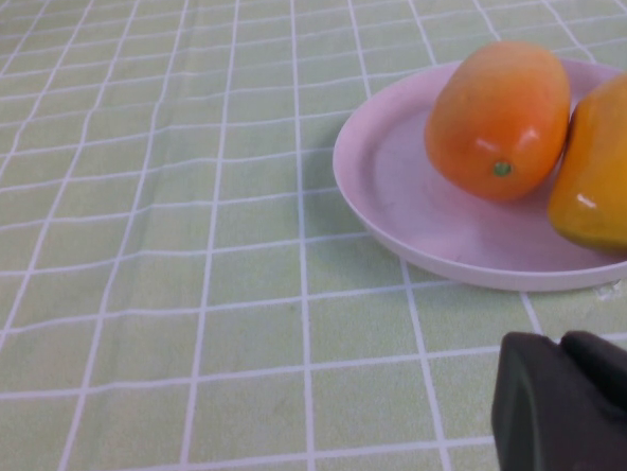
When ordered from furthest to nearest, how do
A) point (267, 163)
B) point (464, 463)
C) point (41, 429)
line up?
1. point (267, 163)
2. point (41, 429)
3. point (464, 463)

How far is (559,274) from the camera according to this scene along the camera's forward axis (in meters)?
0.26

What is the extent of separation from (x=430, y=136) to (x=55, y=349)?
0.20 meters

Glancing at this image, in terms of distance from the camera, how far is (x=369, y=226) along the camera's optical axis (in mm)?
299

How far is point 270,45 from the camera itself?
1.637 feet

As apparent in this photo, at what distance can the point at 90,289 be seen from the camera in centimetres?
31.9

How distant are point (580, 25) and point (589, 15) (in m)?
0.02

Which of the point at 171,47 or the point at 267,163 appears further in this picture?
the point at 171,47

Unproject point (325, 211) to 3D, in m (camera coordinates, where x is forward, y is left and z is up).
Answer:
(0.341, -0.006, 0.013)

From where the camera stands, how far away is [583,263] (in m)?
0.28

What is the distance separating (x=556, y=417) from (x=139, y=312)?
249 millimetres

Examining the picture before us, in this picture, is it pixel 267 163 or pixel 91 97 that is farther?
pixel 91 97

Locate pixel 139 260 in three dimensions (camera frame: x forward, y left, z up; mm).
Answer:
(330, 90, -13)

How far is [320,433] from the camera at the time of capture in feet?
0.80

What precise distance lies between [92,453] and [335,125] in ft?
0.78

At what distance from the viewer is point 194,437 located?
0.814 ft

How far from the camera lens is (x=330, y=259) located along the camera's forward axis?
313mm
